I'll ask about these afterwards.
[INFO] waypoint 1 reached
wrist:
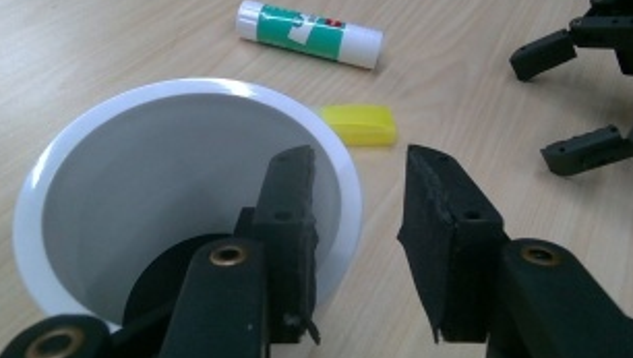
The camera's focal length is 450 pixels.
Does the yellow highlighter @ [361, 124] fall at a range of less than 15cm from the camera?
No
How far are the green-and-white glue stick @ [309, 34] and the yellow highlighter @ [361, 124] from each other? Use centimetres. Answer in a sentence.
A string stretched from the green-and-white glue stick @ [309, 34] to the yellow highlighter @ [361, 124] would measure 7.8cm.
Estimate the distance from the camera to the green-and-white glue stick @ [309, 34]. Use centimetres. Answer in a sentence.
Measured from the camera, the green-and-white glue stick @ [309, 34] is 28.9cm away.
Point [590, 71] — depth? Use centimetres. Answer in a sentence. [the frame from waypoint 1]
From where the picture was taken, point [590, 71] is about 34.0cm away.
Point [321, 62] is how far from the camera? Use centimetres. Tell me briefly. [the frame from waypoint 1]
Point [321, 62] is at a depth of 30.5cm.
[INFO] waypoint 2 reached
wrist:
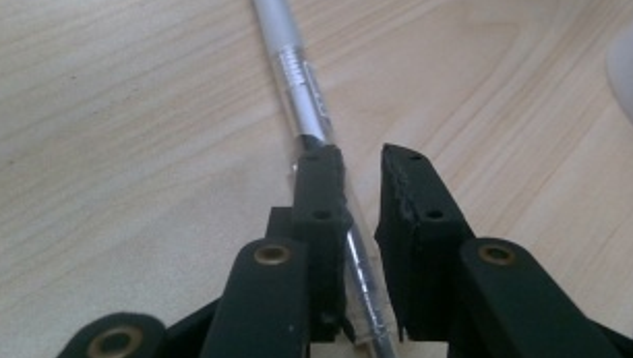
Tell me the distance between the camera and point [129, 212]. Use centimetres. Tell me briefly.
The estimated depth of point [129, 212] from the camera is 11.7cm.
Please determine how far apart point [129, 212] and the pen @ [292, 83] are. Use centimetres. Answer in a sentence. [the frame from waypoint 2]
Measured point to point, point [129, 212] and the pen @ [292, 83] are 6.1cm apart.
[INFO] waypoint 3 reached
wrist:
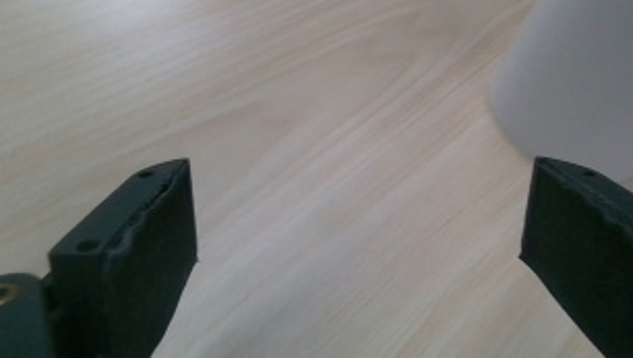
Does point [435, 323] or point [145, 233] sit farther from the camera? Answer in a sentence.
Between point [435, 323] and point [145, 233], the more distant from the lens is point [435, 323].
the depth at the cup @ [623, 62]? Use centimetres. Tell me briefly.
The cup @ [623, 62] appears at a camera distance of 15.6cm.
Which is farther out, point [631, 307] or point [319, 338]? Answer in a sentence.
As for point [631, 307] and point [319, 338], the farther away is point [319, 338].
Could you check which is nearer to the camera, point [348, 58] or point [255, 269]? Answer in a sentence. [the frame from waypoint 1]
Measured from the camera, the closer of point [348, 58] and point [255, 269] is point [255, 269].
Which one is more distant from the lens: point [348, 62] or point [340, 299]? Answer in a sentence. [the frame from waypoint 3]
Between point [340, 299] and point [348, 62], the one that lies farther from the camera is point [348, 62].
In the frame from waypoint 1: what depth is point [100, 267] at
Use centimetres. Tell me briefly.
Measured from the camera, point [100, 267] is 14.4cm away.
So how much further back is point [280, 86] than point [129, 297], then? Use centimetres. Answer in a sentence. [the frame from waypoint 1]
Point [280, 86] is more remote from the camera than point [129, 297] by 11.8cm.
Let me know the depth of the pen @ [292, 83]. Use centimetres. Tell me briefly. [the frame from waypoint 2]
By my estimate, the pen @ [292, 83] is 14.0cm from the camera.
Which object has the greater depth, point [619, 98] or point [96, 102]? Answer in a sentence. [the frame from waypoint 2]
Depth comparison of point [619, 98] and point [96, 102]: the farther is point [619, 98].
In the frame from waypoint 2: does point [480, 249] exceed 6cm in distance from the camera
Yes
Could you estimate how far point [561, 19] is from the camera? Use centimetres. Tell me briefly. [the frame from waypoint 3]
Point [561, 19] is at a depth of 17.0cm.
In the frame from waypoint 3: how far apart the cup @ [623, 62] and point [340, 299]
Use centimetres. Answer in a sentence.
The real-world distance between the cup @ [623, 62] and point [340, 299] is approximately 13.1cm.
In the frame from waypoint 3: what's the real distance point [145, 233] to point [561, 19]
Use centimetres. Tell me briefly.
The distance from point [145, 233] to point [561, 19] is 17.0cm.
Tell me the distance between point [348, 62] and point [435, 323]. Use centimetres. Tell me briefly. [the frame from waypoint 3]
The straight-line distance between point [348, 62] and point [435, 323] is 13.0cm.
